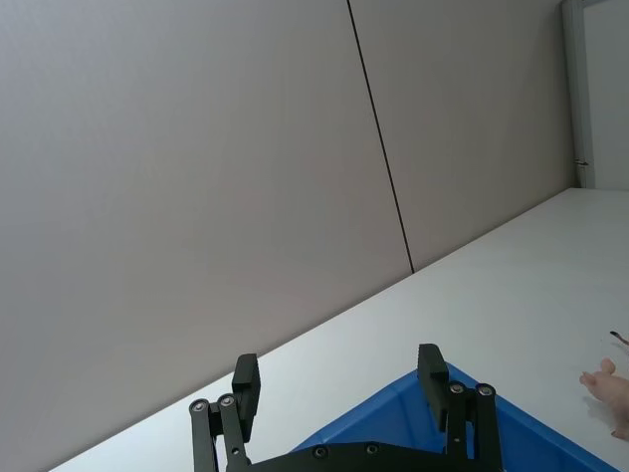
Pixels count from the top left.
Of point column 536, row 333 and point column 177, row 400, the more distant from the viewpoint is point column 177, row 400.
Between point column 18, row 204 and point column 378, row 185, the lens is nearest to point column 18, row 204.
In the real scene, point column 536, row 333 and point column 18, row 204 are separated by 57.8 cm, point to point.
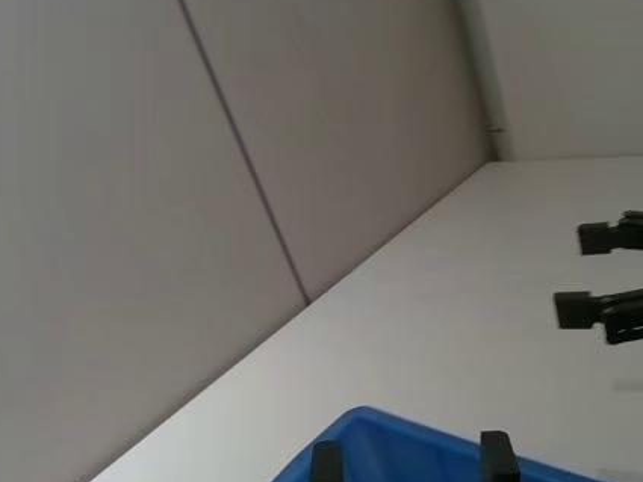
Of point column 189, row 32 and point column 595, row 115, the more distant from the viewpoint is point column 595, row 115.
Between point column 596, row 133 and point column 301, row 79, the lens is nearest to point column 301, row 79.
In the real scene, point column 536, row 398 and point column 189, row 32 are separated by 46.2 cm, point to point.
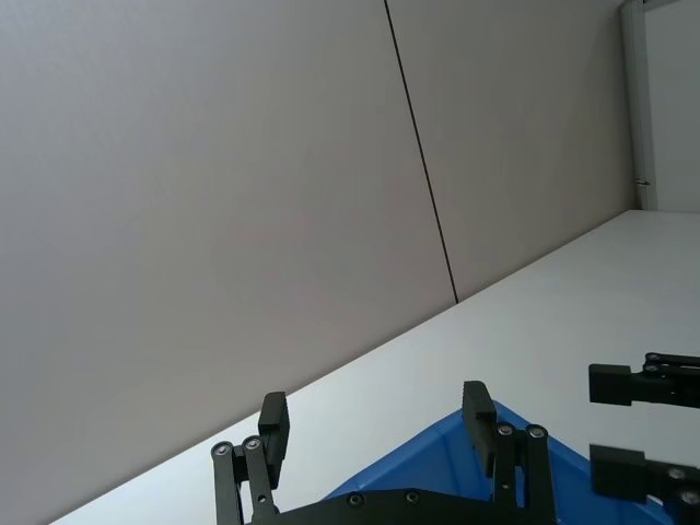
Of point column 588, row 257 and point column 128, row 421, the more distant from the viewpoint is point column 588, row 257.
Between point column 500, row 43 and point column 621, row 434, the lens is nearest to point column 621, row 434.
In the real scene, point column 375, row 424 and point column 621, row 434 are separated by 22.5 cm, point to point.
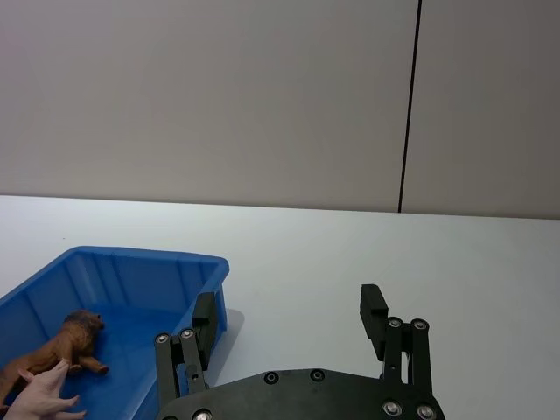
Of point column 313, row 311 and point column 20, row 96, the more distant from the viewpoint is point column 20, row 96.
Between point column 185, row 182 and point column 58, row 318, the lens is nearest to point column 58, row 318.
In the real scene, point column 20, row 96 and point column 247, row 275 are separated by 51.8 cm, point to point.
